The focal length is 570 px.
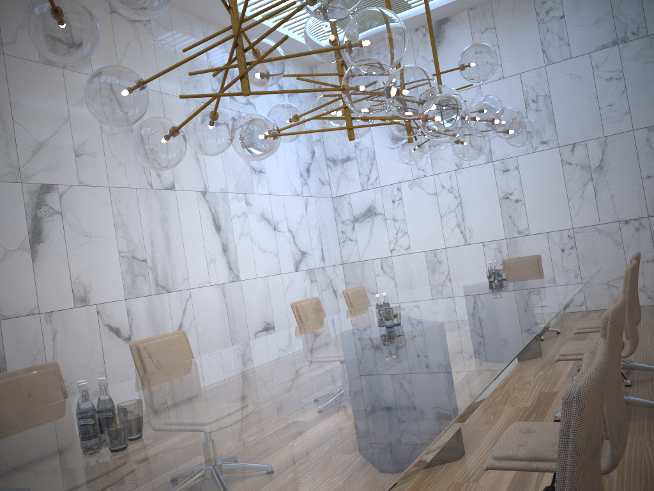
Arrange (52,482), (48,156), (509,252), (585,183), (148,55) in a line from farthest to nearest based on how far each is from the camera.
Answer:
1. (509,252)
2. (585,183)
3. (148,55)
4. (48,156)
5. (52,482)

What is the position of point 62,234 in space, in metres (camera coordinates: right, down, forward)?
(-2.64, -0.11, 5.65)

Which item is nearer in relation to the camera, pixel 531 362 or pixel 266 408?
pixel 266 408

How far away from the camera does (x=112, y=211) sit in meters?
6.23

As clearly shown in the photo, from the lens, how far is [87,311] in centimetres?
577

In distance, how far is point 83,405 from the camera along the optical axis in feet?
5.59

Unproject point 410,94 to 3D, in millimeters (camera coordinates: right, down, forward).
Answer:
(439, -790, 2961)

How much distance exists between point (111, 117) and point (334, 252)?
7876 millimetres

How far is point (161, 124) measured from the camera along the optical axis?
2.89 metres

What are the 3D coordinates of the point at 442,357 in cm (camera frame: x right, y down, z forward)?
(48, 47, 236)

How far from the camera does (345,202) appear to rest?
34.2 feet

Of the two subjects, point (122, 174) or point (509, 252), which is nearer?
point (122, 174)

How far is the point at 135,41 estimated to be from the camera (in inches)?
271

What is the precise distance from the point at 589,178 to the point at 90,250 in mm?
6887

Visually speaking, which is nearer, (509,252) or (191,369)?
(191,369)

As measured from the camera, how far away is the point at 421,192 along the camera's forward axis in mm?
9684

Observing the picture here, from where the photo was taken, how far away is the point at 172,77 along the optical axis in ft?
24.2

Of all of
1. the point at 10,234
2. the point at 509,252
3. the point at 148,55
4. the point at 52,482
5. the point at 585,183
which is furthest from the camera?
the point at 509,252

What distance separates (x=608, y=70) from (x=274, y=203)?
5.29m

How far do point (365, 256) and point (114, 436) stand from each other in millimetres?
8703

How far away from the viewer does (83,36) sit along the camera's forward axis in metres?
2.35

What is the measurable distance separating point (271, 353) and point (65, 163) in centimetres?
379

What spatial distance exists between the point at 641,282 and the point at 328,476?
323 inches
